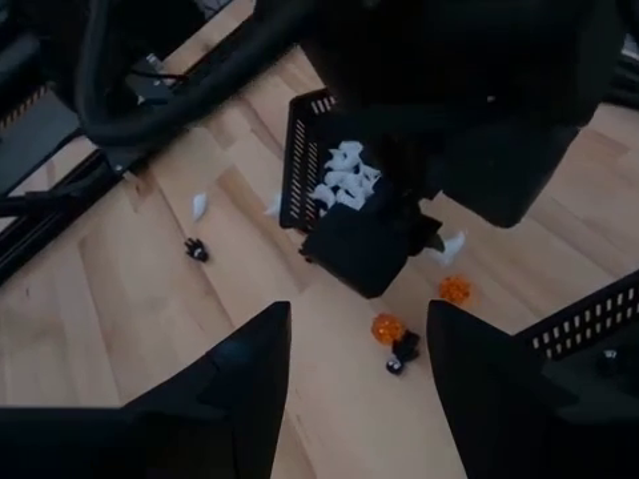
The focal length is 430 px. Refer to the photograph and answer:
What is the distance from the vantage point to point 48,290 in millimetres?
549

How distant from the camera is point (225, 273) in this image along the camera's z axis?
1.452 ft

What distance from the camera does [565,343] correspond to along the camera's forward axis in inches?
10.71

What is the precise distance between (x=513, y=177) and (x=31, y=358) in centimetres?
54.7

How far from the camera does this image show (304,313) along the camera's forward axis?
0.385 metres

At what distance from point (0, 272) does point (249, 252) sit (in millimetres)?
398

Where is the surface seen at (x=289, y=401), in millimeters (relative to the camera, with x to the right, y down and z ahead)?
(-24, 131, 352)

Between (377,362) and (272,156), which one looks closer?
(377,362)

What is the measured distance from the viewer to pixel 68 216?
59.2 centimetres

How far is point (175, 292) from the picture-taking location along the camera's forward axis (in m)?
0.459

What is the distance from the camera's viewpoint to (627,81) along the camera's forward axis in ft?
1.148

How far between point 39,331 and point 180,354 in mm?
227

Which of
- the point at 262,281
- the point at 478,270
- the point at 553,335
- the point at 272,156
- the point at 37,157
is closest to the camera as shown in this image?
the point at 553,335

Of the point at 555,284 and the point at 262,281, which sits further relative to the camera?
the point at 262,281

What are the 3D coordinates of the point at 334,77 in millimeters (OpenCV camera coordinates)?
(7, -72, 192)

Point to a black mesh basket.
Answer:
(637, 331)

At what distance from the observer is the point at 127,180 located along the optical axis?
0.592m

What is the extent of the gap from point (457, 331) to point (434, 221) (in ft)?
0.648
